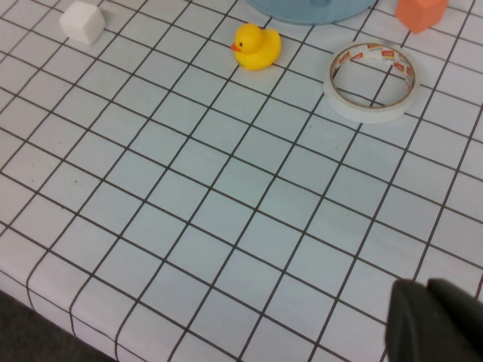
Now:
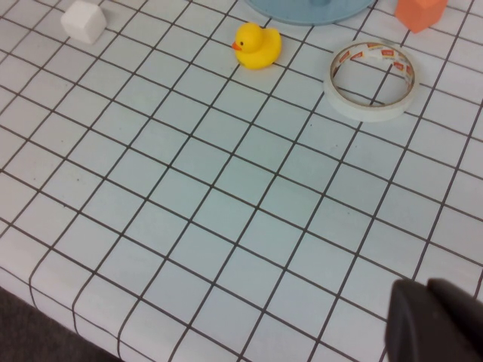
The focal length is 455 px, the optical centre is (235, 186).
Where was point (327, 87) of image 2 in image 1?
[327, 88]
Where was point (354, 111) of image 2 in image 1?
[354, 113]
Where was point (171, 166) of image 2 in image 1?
[170, 167]
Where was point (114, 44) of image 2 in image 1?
[113, 44]
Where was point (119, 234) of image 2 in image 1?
[117, 237]
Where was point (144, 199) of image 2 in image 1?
[142, 201]
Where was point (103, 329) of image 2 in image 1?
[100, 332]
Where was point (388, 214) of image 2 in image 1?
[387, 216]
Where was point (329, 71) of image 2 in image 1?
[329, 72]
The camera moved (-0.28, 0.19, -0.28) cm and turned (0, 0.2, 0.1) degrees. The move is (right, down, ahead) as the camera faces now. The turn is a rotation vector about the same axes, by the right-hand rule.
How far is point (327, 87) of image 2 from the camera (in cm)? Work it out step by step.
Same point in image 1: (327, 88)
Lens distortion: small
Without the rotation = (327, 88) rotated by (0, -0.2, -0.1) degrees = (325, 88)
Disparity in x = 325 - 327 = -2 px, too small to triangulate
Depth ≈ 46.5 cm
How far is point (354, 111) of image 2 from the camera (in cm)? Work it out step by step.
Same point in image 1: (354, 113)
Lens distortion: small
Without the rotation = (354, 113) rotated by (0, -0.2, -0.1) degrees = (352, 113)
Disparity in x = 352 - 354 = -2 px, too small to triangulate
Depth ≈ 45.2 cm
